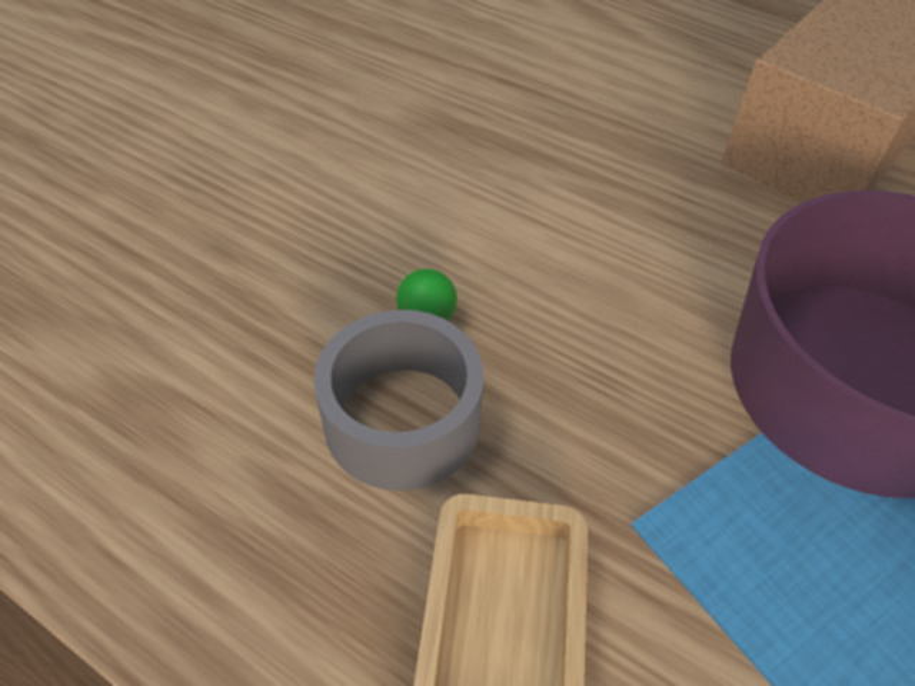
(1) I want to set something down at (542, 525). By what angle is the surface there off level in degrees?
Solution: 89 deg.
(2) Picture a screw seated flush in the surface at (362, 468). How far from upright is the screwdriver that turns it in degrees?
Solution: 90 deg.
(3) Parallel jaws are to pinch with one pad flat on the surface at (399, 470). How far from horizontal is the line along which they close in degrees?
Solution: 0 deg.
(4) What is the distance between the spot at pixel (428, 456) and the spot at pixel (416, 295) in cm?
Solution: 11.4 centimetres.
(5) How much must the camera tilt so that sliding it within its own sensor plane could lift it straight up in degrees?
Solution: 52 deg.
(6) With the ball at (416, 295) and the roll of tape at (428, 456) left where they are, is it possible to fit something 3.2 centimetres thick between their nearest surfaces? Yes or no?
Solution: No.
